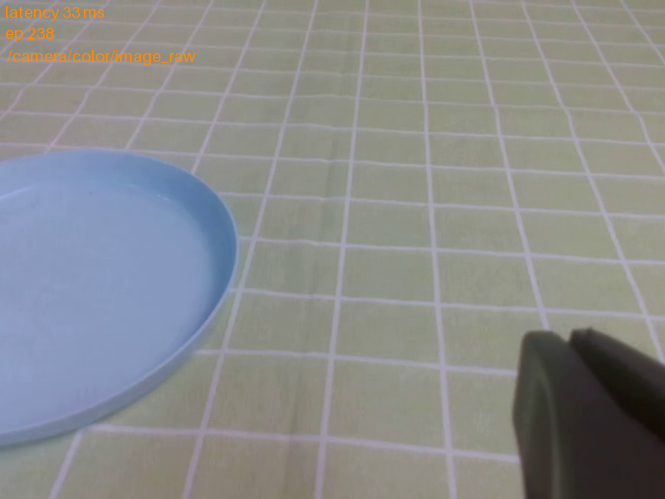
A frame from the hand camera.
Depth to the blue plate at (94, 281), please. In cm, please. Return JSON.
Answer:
{"estimate_cm": 32.4}
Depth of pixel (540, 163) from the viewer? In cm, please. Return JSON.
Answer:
{"estimate_cm": 41.1}
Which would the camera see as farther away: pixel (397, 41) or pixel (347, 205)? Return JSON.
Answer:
{"estimate": "pixel (397, 41)"}
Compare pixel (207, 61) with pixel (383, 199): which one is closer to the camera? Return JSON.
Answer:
{"estimate": "pixel (383, 199)"}
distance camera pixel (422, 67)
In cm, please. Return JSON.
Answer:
{"estimate_cm": 51.4}
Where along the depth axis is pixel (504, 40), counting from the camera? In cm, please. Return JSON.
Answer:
{"estimate_cm": 55.3}
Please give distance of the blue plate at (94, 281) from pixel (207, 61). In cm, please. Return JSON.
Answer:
{"estimate_cm": 26.2}
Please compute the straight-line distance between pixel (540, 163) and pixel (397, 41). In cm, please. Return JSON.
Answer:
{"estimate_cm": 20.5}
